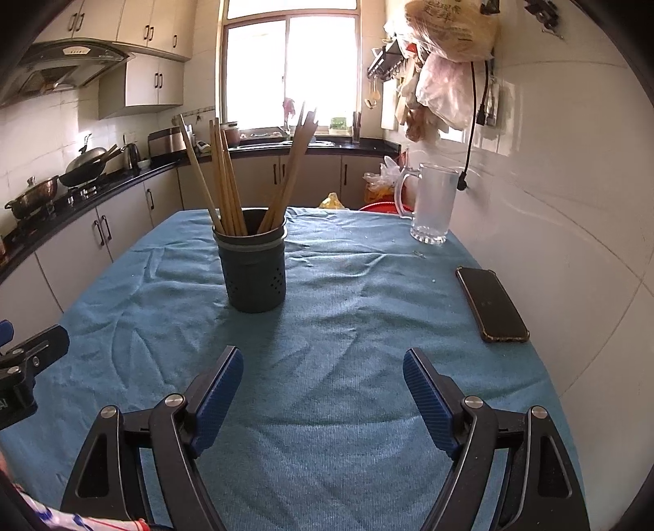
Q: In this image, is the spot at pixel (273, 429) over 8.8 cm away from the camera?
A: Yes.
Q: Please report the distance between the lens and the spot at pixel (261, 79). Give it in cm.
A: Around 151.3 cm.
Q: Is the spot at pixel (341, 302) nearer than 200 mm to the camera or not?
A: No.
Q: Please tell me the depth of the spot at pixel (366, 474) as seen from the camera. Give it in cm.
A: Around 14.4 cm.
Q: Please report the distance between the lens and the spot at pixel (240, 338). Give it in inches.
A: Around 10.0 in.
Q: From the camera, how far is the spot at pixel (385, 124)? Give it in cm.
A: Around 141.4 cm.
